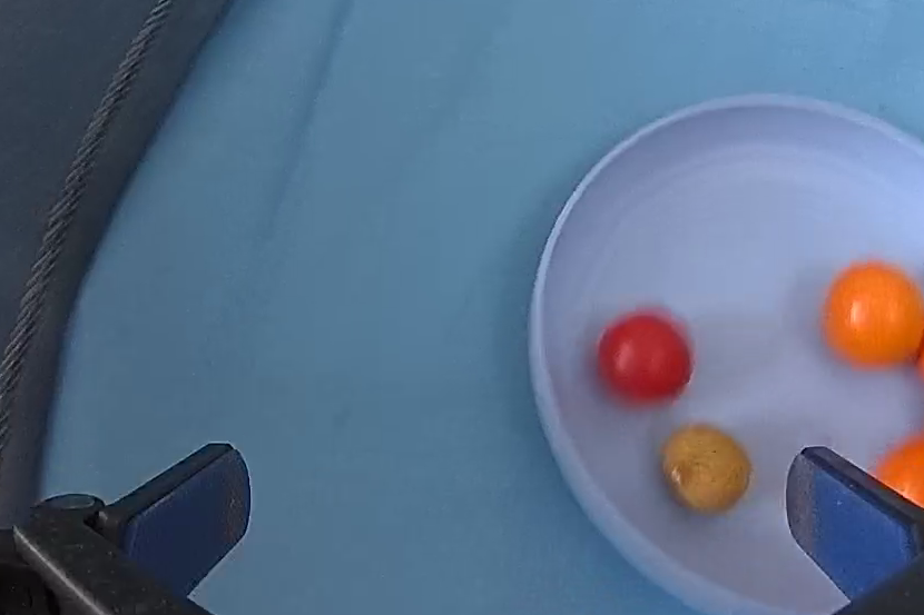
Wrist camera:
In a copy of this image mirrored top-to-bottom, is the small red tomato at pixel (642, 356) to the left or right of the orange fruit at pixel (871, 306)?
left
Tearing strips off a print of this image starting at its bottom, which of the tan round fruit at pixel (704, 466) or the orange fruit at pixel (871, 306) is torn away first?
the tan round fruit
If a laser pointer's dot moved from the small red tomato at pixel (642, 356) to the orange fruit at pixel (871, 306) on a screen displaying this picture, would it travel right or left?
right
